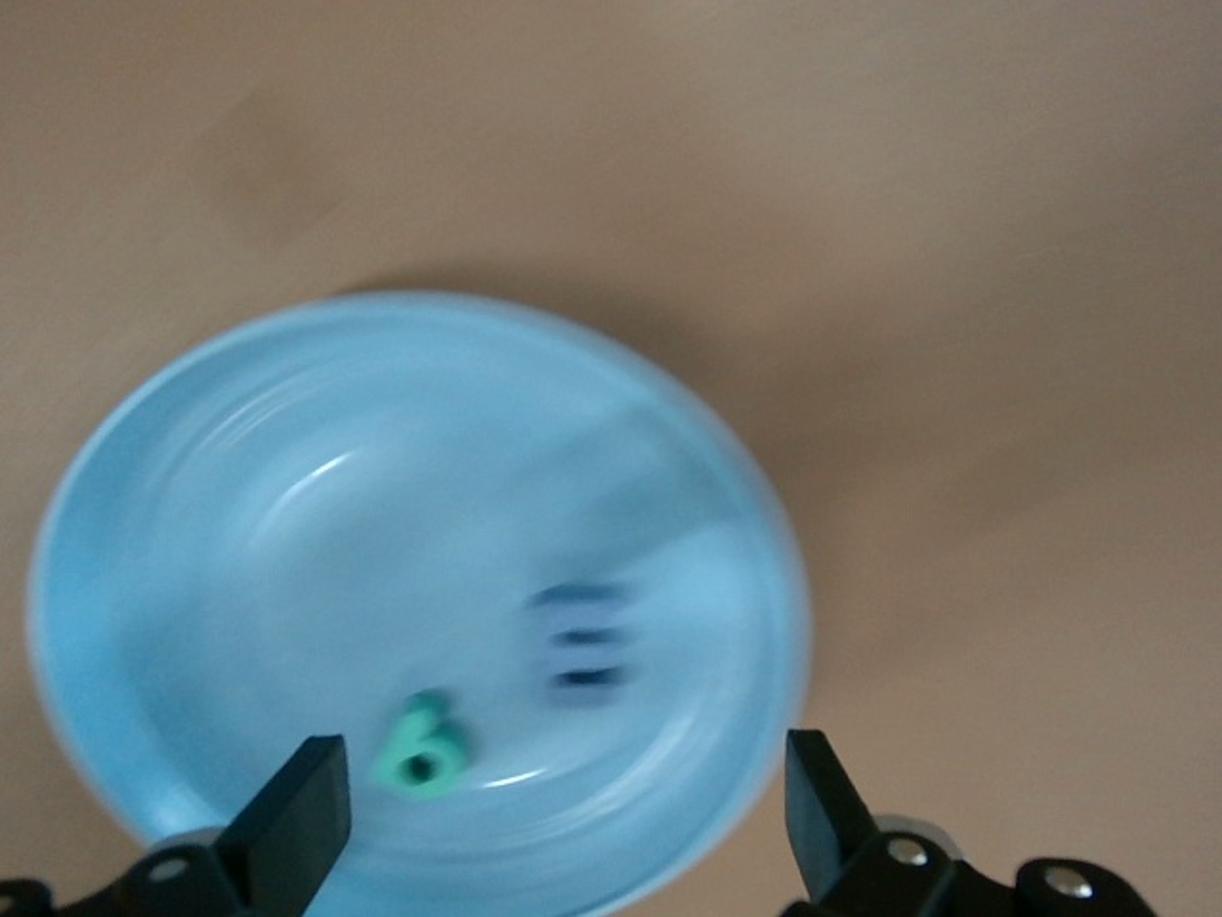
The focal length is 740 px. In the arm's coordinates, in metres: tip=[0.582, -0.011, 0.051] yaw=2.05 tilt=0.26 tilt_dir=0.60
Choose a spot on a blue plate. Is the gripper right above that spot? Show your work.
Blue plate: at (430, 526)
Spot straight below the gripper: (575, 625)
Offset right in the image ≈ -0.038 m
Offset up in the image ≈ 0.031 m
Image right, in the arm's axes = (cos(yaw), sin(yaw)) = (cos(2.05), sin(2.05)) = (-0.461, 0.887)
Image up, in the arm's axes = (-sin(yaw), cos(yaw)) = (-0.887, -0.461)
Move = offset right · image right + offset up · image up = -0.038 · (-0.461, 0.887) + 0.031 · (-0.887, -0.461) = (-0.010, -0.048) m
Goal = tip + move = (0.582, -0.011) + (-0.010, -0.048) = (0.572, -0.059) m
Distance to move = √((-0.010)² + (-0.048)²) = 0.049 m
Lined up (within 0.02 m)? 0.049 ≥ 0.02, so no
